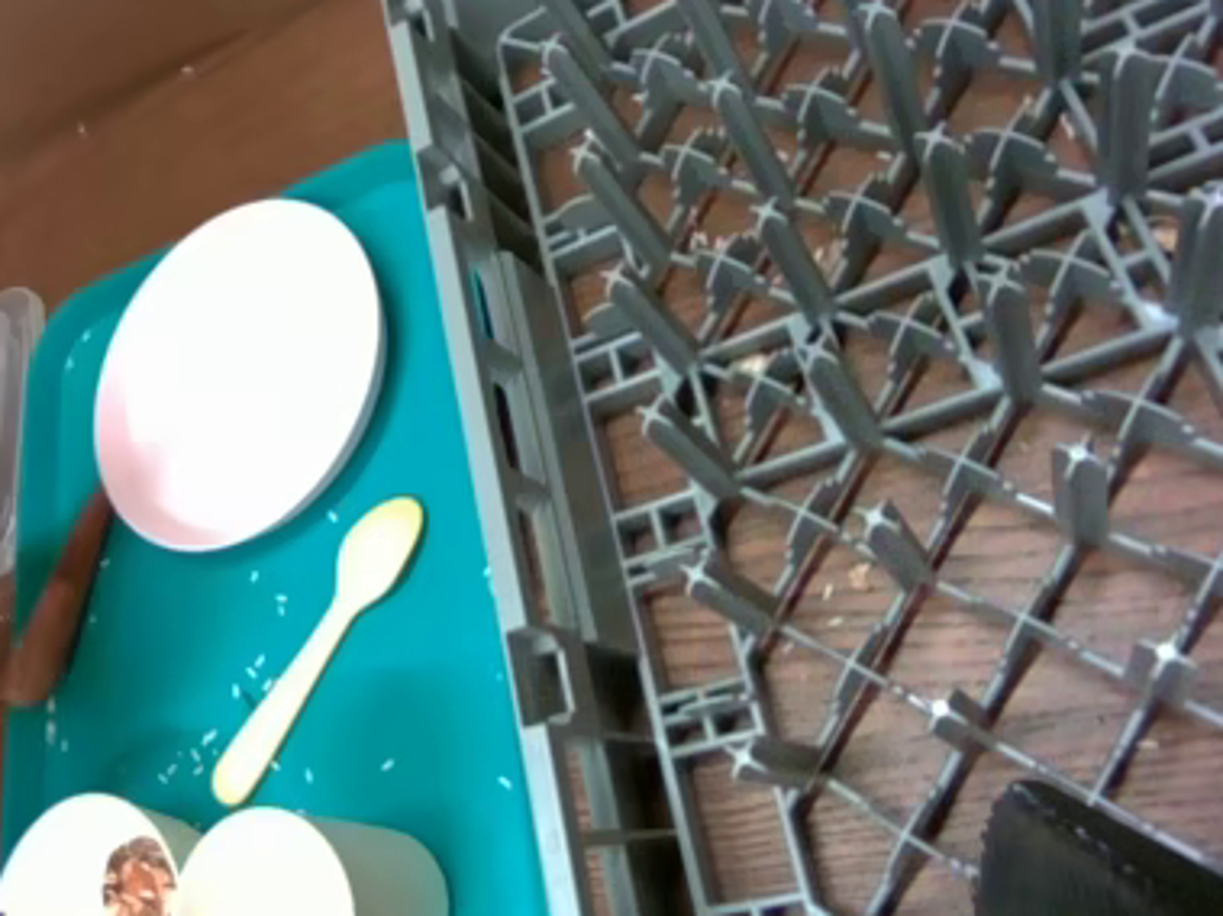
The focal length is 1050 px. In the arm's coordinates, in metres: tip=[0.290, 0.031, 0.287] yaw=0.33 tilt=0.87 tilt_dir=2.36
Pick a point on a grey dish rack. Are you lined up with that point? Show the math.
Grey dish rack: at (1121, 79)
Going straight down, the gripper lands at: (896, 816)
Error right in the picture ≈ 0.092 m
Error up in the picture ≈ 0.199 m
Picture right, in the arm's axes = (cos(yaw), sin(yaw)) = (cos(0.33), sin(0.33)) = (0.946, 0.324)
Picture up, in the arm's axes = (-sin(yaw), cos(yaw)) = (-0.324, 0.946)
Move = error right × picture right + error up × picture up = 0.092 × (0.946, 0.324) + 0.199 × (-0.324, 0.946) = (0.023, 0.218) m
Target = tip + move = (0.290, 0.031) + (0.023, 0.218) = (0.313, 0.249) m
Length of the move = √(0.023² + 0.218²) = 0.219 m
Lined up (within 0.02 m)? 0.219 ≥ 0.02, so no
